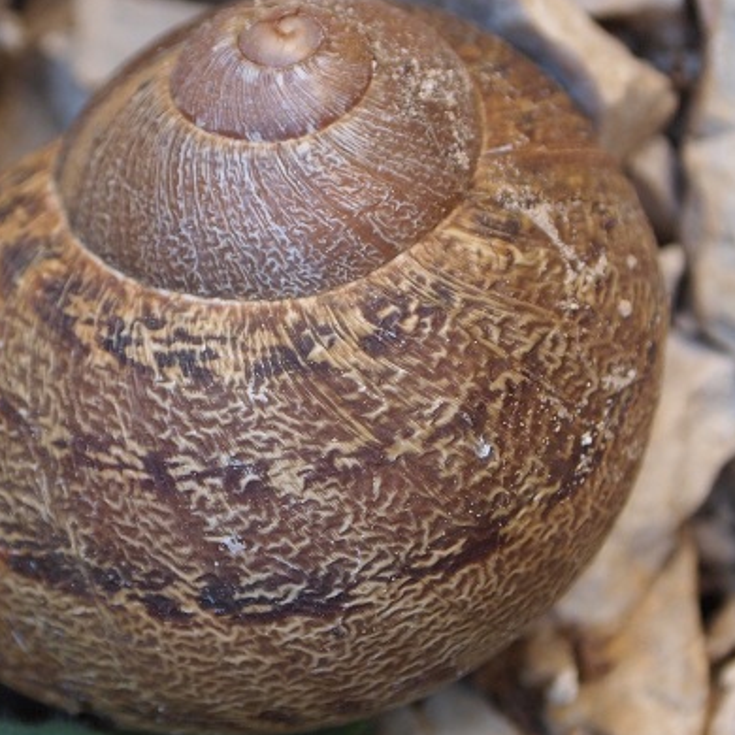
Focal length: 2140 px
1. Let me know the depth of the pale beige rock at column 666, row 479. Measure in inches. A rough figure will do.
3 in
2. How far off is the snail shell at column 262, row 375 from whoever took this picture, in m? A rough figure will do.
0.07 m
